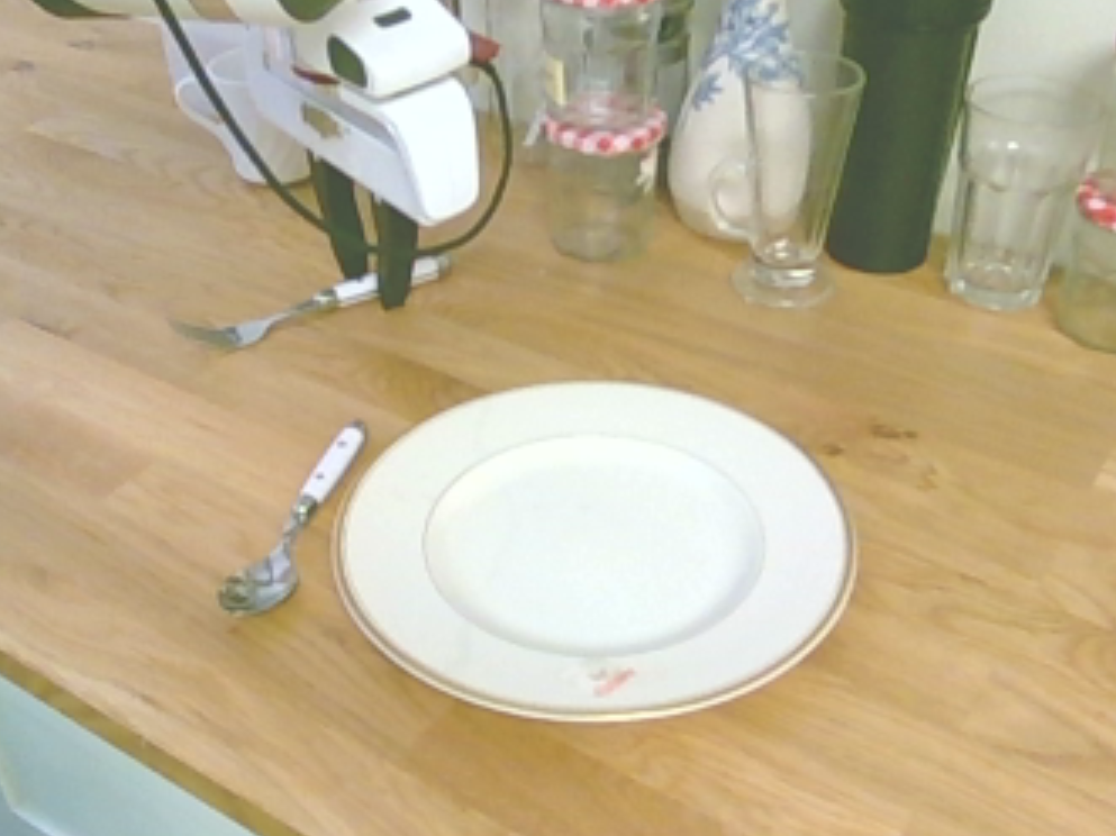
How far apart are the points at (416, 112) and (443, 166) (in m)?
0.033
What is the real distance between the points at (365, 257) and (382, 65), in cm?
21.6
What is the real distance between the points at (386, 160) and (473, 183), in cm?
5.1
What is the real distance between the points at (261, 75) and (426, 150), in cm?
17.6
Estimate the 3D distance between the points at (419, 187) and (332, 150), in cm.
9.9
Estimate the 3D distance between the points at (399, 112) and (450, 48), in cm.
4.4
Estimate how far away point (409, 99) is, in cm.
71.1
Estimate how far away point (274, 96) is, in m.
0.829
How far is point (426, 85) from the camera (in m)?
0.718
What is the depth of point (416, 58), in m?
0.699
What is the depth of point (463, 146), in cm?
73.3
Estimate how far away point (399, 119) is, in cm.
70.7
